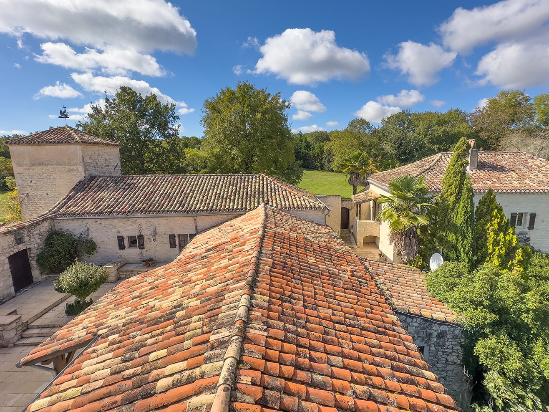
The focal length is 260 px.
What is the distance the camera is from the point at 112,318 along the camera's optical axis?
5.52 m

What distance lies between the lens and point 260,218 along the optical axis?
34.0 ft

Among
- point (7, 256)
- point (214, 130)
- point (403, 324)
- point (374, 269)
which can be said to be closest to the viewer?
point (403, 324)

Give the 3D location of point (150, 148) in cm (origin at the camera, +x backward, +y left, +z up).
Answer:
(-2890, 1360, 634)

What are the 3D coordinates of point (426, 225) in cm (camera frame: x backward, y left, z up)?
(-1434, -857, -106)

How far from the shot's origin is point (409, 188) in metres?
13.2

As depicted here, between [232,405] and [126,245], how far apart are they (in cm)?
1461

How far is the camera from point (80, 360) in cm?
416

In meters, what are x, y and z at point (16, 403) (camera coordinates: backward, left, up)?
(-7.90, 7.50, -5.73)

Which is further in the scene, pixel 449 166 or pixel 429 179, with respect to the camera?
pixel 429 179

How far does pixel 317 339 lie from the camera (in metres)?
3.97

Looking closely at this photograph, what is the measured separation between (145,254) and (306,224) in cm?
959

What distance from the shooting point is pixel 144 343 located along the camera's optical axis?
162 inches

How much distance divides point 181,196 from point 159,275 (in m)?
8.20

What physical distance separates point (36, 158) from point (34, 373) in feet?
41.9

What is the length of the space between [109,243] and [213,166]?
14.0 meters

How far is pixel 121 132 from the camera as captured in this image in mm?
26805

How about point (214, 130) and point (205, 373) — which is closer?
point (205, 373)

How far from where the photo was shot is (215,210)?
1379 centimetres

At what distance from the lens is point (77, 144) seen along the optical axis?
1593 cm

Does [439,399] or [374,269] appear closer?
[439,399]

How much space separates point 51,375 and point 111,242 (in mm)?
7051

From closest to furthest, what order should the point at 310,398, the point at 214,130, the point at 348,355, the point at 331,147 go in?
1. the point at 310,398
2. the point at 348,355
3. the point at 214,130
4. the point at 331,147
